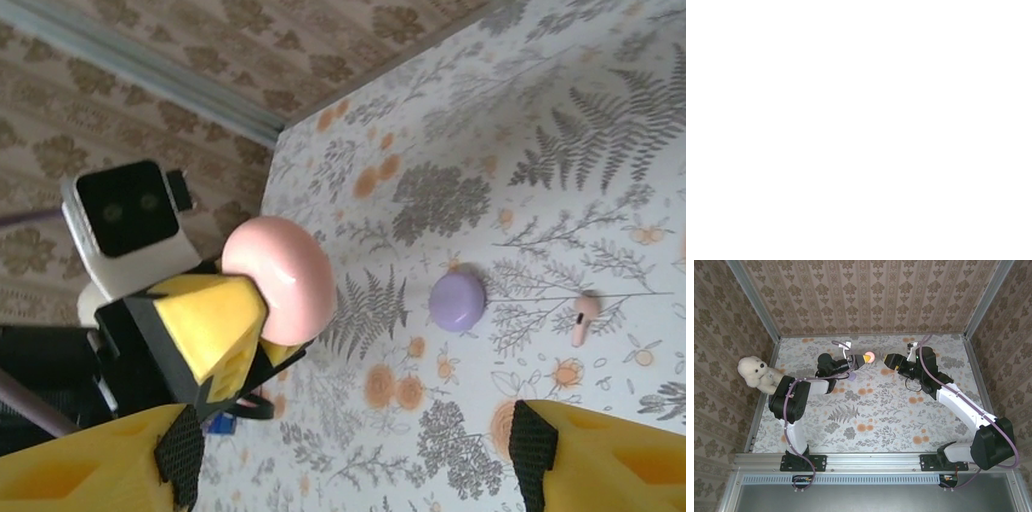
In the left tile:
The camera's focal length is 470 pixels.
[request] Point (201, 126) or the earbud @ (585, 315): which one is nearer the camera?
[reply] the earbud @ (585, 315)
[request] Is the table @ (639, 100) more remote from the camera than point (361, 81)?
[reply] no
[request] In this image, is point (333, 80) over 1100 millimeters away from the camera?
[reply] no
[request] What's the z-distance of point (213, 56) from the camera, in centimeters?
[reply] 71.3 centimeters
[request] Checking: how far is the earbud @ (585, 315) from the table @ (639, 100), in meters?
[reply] 0.158 meters
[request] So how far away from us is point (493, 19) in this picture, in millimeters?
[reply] 464 millimeters
